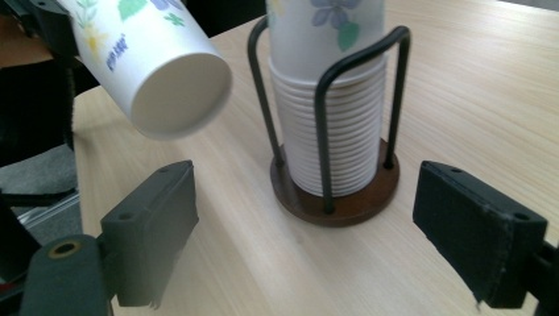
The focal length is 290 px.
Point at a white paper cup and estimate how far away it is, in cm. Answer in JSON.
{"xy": [152, 59], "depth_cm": 11.6}
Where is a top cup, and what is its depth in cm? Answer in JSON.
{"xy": [323, 29], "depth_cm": 13.5}
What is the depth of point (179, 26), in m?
0.124
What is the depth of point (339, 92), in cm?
15.6
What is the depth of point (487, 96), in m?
0.283
